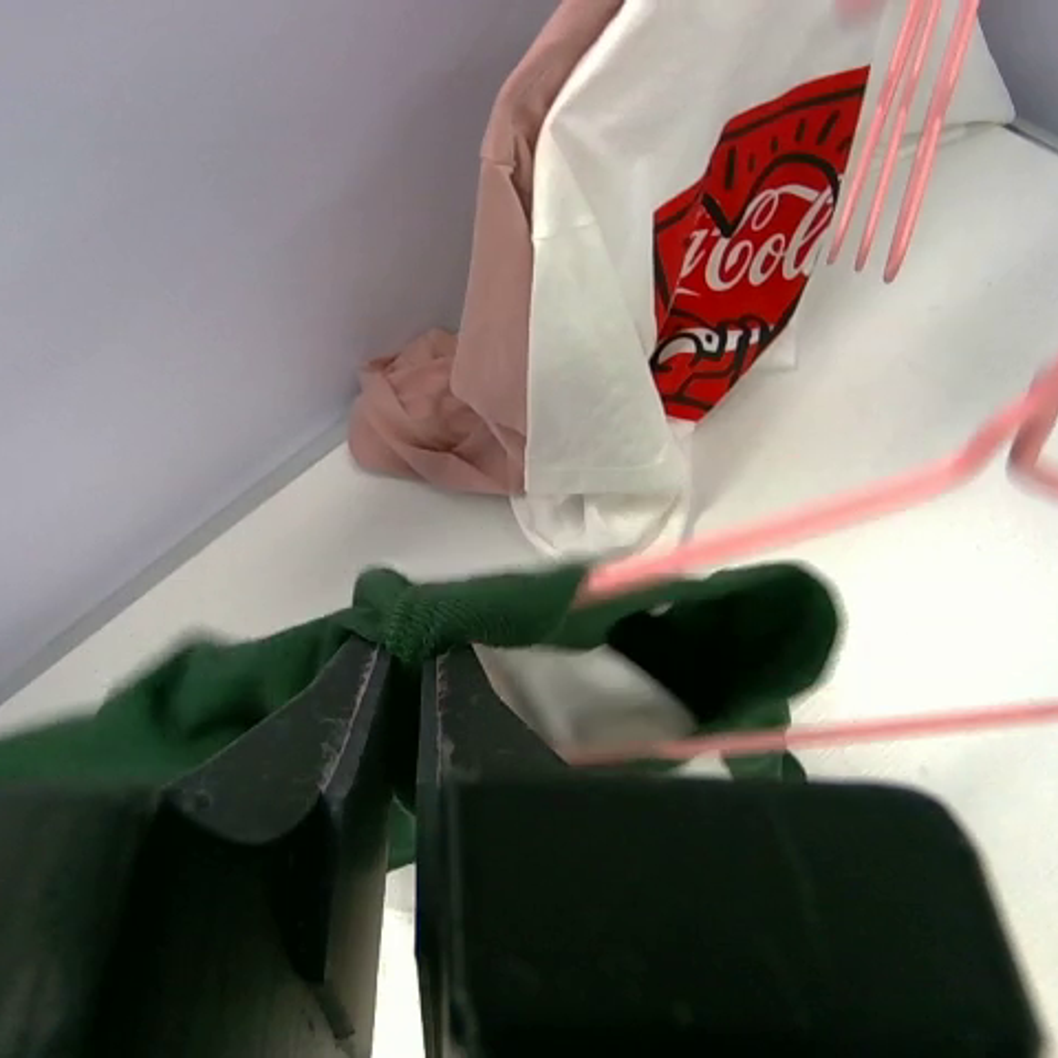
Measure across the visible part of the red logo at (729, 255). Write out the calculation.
Physical size ≈ 23.1 cm
Edges: (676, 417), (783, 95)
Apparent size = sqrt((783 - 676)^2 + (417 - 95)^2) = 339 px
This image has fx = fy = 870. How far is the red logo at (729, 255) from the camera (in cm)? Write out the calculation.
Distance = focal length * physical size / apparent size = 870 * 23.1 / 339 = 59.3 cm
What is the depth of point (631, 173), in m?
0.489
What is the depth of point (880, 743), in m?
0.559
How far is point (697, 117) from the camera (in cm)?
51.6
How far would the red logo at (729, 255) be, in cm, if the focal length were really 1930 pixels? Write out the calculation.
Distance = focal length * physical size / apparent size = 1930 * 23.1 / 339 = 131.5 cm
